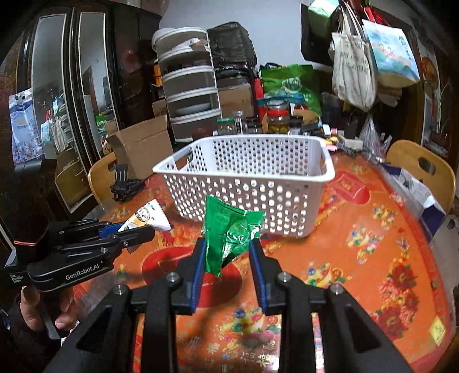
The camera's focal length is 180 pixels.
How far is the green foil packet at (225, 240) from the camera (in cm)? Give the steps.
Actual span: about 5.7 cm
Edges: (216, 275), (235, 207)
Span in the image = sqrt((235 - 216)^2 + (275 - 207)^2) = 71 px
Depth = focal length * actual span / span in the image = 180 * 5.7 / 71 = 14.5 cm
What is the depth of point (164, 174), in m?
0.301
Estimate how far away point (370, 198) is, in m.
0.328
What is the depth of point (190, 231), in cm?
34.3
